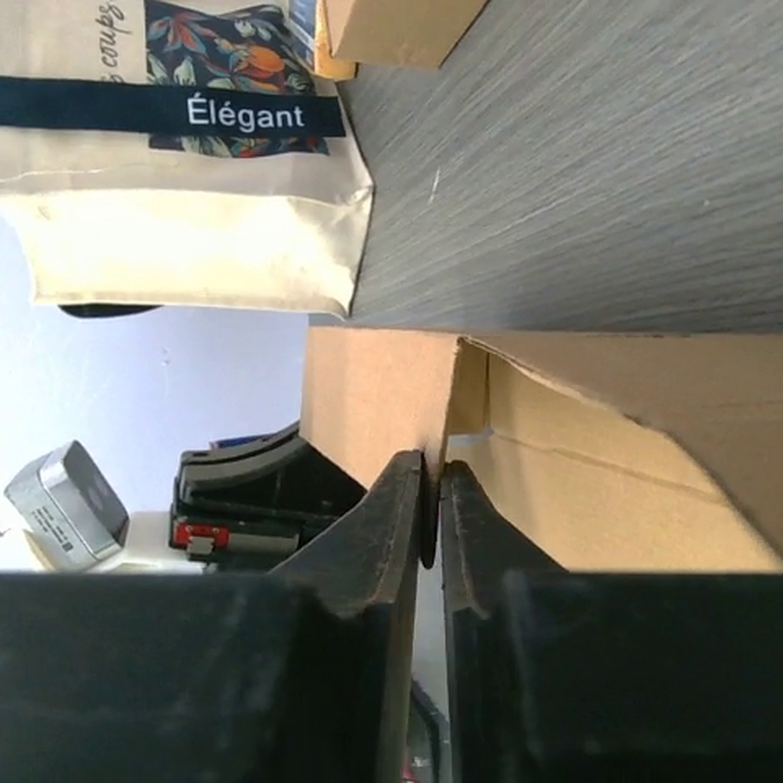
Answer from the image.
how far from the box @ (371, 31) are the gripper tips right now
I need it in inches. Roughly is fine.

10 in

